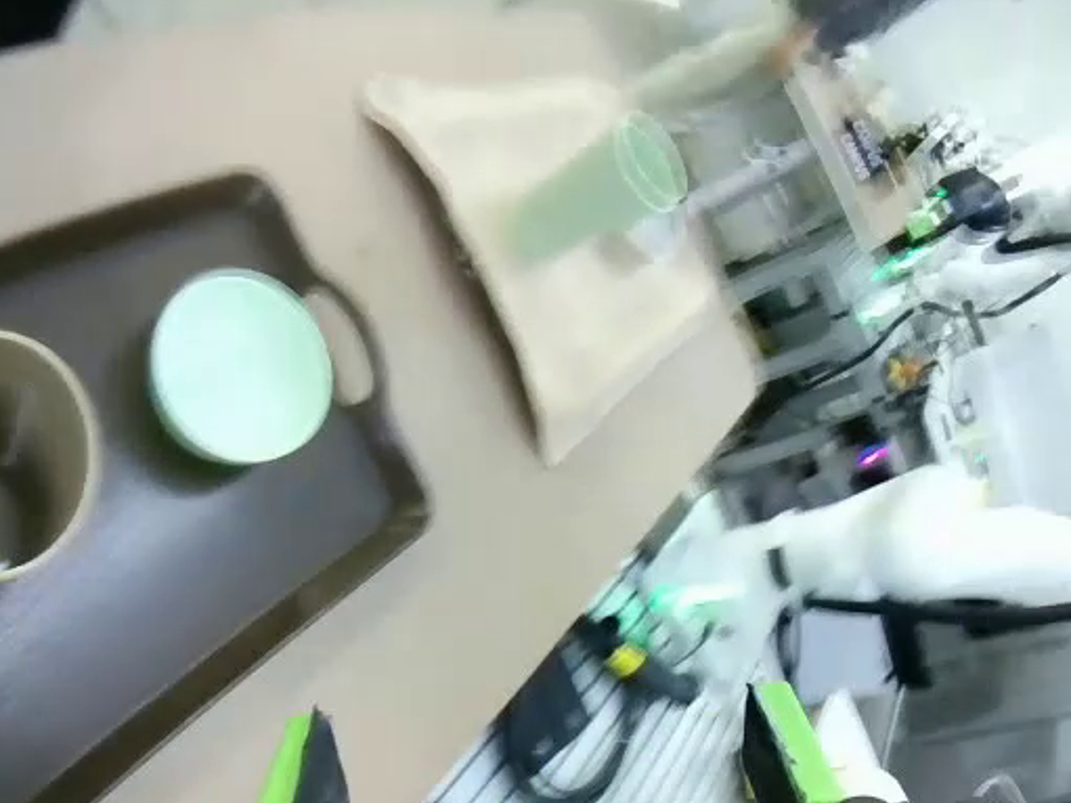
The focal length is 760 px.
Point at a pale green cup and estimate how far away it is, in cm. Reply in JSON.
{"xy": [627, 177], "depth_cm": 58.7}
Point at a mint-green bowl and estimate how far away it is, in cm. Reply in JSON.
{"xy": [239, 363], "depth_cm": 40.0}
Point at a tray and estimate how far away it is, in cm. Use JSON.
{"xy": [198, 562], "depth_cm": 40.2}
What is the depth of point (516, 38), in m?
0.811
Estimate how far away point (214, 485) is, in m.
0.423
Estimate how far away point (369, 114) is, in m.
0.593
